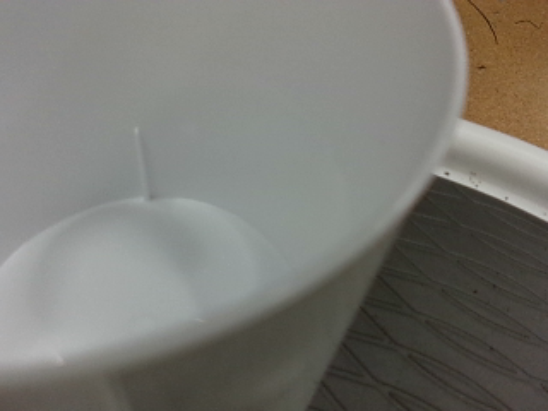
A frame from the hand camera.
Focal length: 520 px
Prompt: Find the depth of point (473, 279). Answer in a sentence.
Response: The camera is separated from point (473, 279) by 0.129 m.

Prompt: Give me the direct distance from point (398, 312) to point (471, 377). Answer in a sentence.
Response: A string stretched from point (398, 312) to point (471, 377) would measure 0.020 m.

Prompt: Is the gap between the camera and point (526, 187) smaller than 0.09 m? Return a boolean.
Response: false

